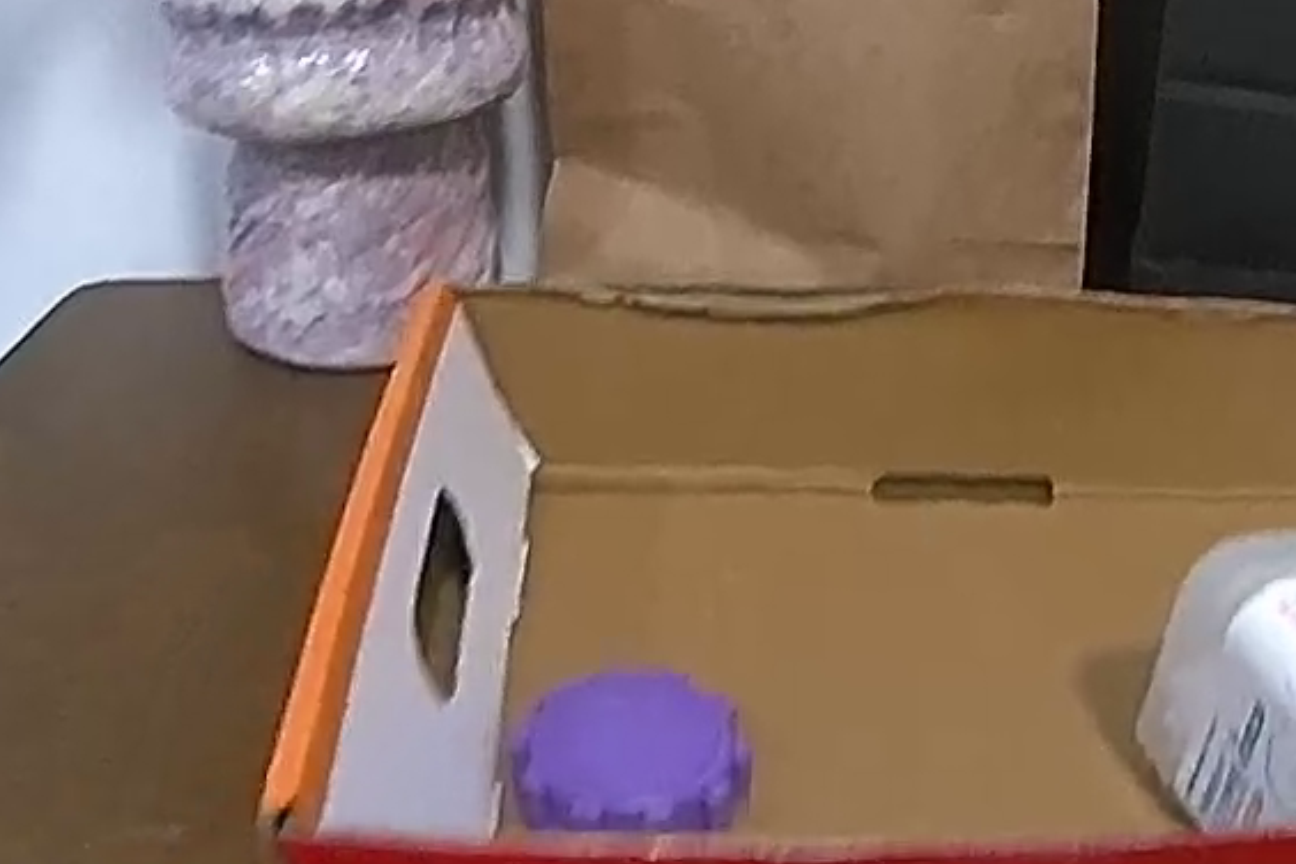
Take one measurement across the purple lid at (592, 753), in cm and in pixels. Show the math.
Actual size ≈ 5.5 cm
Opposite edges: (506, 753), (752, 753)
Size in pixels = 752 - 506 = 246 px
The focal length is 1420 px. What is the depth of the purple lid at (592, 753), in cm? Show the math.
Distance = focal length * actual size / size in pixels = 1420 * 5.5 / 246 = 31.7 cm
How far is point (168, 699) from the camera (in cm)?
35.2
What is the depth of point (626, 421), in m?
0.429
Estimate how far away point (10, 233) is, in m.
0.610
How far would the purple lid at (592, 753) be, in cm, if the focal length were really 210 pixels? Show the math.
Distance = focal length * actual size / size in pixels = 210 * 5.5 / 246 = 4.7 cm
